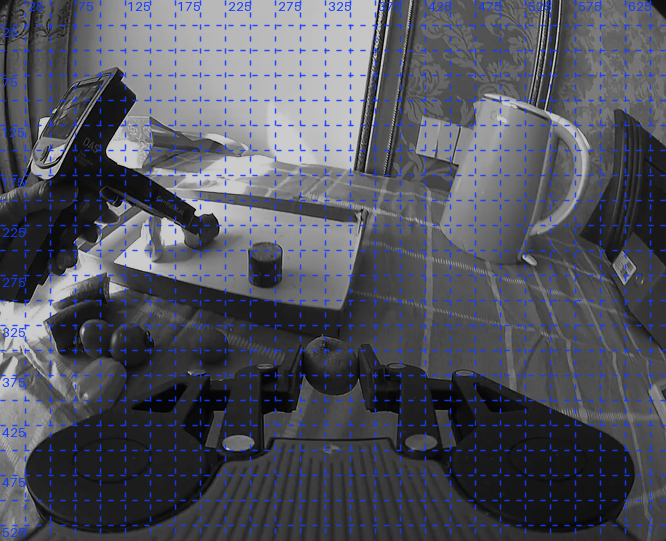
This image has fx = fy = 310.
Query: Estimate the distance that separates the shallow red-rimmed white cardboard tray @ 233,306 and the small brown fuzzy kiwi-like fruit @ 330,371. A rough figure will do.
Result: 16 cm
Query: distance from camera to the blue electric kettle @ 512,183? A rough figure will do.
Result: 35 cm
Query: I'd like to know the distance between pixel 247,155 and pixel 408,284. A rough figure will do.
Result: 69 cm
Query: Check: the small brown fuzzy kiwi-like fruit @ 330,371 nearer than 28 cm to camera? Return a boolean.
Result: true
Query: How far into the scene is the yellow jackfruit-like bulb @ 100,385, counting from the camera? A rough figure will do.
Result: 17 cm
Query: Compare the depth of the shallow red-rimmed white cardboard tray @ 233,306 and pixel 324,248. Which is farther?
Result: pixel 324,248
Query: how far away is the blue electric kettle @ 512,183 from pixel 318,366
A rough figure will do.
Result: 37 cm
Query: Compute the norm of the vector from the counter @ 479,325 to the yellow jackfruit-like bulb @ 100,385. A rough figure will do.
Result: 35 cm
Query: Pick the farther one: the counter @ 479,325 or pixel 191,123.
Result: pixel 191,123
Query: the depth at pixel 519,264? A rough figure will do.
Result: 41 cm
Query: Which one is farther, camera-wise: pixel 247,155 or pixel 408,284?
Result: pixel 247,155
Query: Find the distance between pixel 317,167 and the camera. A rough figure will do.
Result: 64 cm
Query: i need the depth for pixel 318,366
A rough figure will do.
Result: 13 cm
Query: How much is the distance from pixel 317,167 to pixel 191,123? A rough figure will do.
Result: 49 cm
